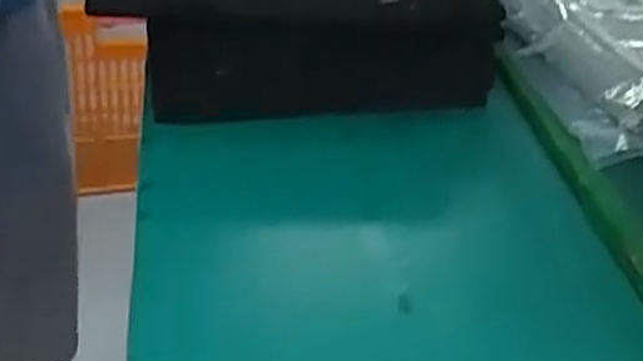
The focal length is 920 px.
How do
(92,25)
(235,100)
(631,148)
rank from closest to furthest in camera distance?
(631,148) → (235,100) → (92,25)

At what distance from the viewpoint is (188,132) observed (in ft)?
2.216

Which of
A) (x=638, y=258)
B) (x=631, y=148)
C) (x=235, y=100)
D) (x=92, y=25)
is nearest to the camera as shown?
(x=638, y=258)

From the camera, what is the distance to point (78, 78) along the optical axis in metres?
1.782

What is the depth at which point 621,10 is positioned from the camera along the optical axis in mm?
735

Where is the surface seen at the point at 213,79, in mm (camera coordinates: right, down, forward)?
(-76, -71, 648)

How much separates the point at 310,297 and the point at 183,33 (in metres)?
0.196

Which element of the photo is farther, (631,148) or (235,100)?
(235,100)

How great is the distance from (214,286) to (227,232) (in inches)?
1.41

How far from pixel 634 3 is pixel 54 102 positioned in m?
0.686

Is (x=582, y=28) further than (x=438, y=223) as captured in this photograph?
Yes

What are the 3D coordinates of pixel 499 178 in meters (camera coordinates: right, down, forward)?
(0.123, -0.001, 0.628)

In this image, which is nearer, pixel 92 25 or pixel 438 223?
pixel 438 223

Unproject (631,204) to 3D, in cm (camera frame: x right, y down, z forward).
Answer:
(21.5, 1.7, 62.8)

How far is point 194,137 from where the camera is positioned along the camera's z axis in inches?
26.09

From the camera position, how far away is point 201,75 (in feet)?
2.103

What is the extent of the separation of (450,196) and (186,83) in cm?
20.1

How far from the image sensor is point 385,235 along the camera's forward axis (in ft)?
2.037

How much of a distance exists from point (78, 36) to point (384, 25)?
1.095m

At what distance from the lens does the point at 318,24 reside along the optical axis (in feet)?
1.998

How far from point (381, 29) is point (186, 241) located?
0.698 ft

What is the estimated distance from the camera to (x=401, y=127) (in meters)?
0.665

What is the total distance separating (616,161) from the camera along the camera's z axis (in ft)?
1.994
